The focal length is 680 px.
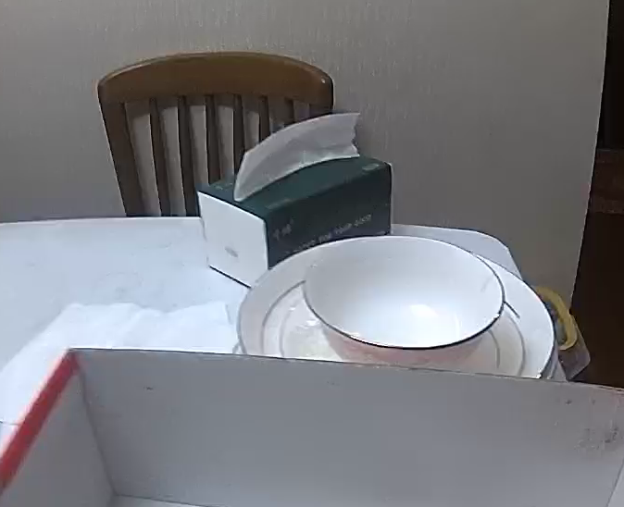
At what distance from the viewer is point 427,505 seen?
333 mm

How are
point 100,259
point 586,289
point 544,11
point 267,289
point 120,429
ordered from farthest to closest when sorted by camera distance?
point 586,289 → point 544,11 → point 100,259 → point 267,289 → point 120,429

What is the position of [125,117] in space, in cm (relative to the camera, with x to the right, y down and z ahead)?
(-34.7, -26.7, 127.0)

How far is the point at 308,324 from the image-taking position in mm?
452

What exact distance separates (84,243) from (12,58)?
797 millimetres

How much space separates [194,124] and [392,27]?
1.350 ft

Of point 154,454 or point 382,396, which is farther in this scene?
point 154,454

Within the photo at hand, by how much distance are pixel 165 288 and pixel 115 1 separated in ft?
2.735

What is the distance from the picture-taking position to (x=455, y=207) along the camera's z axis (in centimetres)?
134.7

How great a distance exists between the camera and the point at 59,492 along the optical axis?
30.2 cm

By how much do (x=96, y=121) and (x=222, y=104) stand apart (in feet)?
0.851

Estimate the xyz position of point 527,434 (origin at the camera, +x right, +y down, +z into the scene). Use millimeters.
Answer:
(101, 80, 301)

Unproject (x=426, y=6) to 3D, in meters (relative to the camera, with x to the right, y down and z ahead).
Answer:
(0.204, -0.442, 1.161)

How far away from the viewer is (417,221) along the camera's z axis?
136.5 cm

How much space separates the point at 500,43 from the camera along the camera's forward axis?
3.869 ft

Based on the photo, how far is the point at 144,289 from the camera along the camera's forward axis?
0.573 meters

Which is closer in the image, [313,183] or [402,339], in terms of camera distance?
[402,339]

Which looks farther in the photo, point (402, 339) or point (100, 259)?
point (100, 259)

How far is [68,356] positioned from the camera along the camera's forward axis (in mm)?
319

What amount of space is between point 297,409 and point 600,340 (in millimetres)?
1609

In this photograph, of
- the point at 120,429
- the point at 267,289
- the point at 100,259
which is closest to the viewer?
the point at 120,429

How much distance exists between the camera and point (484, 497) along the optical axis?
0.324 m

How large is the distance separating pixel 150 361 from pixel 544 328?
24.4 centimetres
